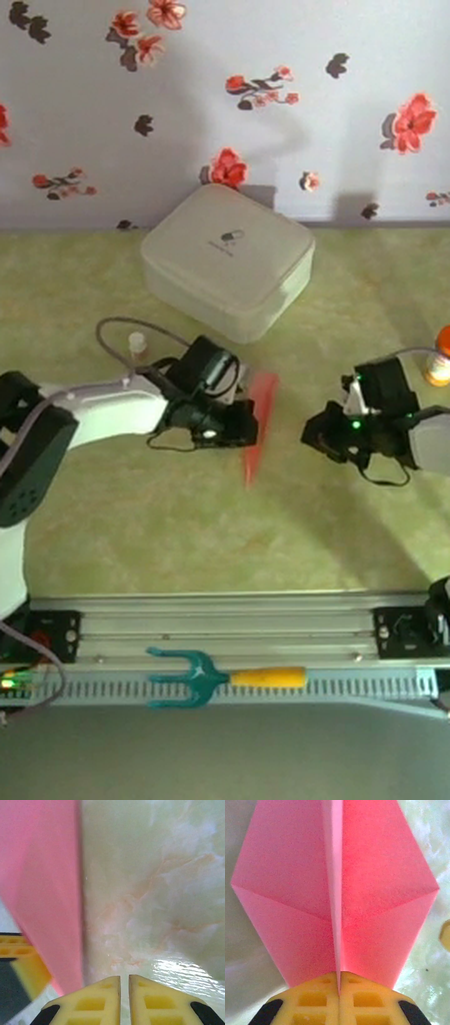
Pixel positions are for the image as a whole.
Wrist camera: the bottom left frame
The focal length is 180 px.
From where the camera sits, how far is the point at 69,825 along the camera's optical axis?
13.8 centimetres

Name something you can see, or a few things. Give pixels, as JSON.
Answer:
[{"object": "paper plane", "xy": [40, 893]}]

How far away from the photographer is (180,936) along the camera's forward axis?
0.099 m

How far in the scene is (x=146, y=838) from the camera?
100mm

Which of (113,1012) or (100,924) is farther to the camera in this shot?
(100,924)

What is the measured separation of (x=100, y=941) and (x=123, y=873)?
59 mm

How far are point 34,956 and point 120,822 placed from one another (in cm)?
10.7

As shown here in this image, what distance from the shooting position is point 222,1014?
92 mm

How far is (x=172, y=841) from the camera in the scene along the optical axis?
9.1 centimetres

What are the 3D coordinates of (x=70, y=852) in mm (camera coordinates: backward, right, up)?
(-144, -33, 47)

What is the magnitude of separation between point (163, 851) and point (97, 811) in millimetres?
56

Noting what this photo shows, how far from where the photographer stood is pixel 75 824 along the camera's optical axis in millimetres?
136

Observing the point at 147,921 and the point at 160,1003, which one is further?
the point at 147,921

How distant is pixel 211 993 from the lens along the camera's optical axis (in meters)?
0.094

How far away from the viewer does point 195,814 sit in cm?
8.1

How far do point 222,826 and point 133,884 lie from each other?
0.055 metres

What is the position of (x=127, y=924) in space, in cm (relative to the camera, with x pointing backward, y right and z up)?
(-12.5, 1.0, -0.8)

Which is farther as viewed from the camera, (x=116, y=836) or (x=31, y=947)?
(x=31, y=947)
